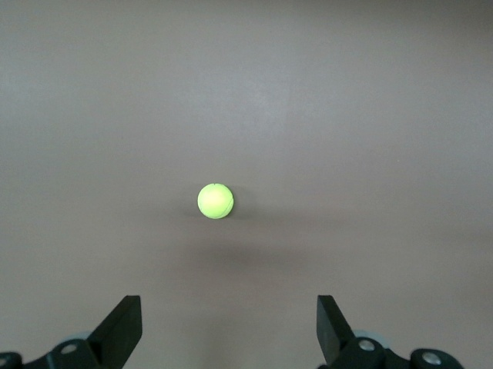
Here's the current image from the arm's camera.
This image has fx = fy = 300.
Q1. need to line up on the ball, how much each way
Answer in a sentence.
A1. That's 52 millimeters left and 6 millimeters up.

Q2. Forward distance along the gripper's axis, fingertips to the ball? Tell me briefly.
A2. Estimated 371 millimeters.

